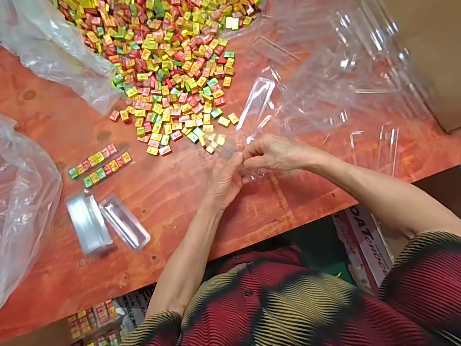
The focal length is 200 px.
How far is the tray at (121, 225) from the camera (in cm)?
42.8
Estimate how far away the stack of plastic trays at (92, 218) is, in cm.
41.9
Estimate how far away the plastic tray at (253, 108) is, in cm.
45.7
